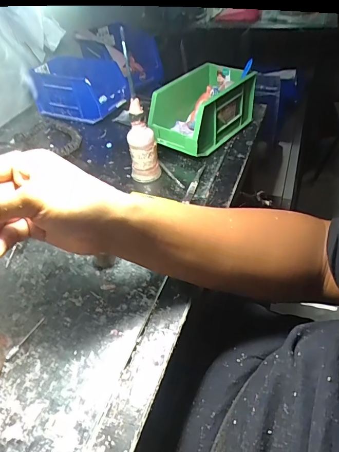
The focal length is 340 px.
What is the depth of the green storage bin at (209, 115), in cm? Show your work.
Edges: (149, 110), (253, 110)
Real span ≈ 17.6 cm
Span in the image = 253 − 149 = 104 px
Depth = focal length × real span / span in the image = 340 × 17.6 / 104 = 57.5 cm
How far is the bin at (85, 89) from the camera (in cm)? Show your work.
Edges: (33, 84), (129, 92)
Real span ≈ 19.0 cm
Span in the image = √((129 − 33)² + (92 − 84)²) = 96 px
Depth = focal length × real span / span in the image = 340 × 19.0 / 96 = 67.3 cm
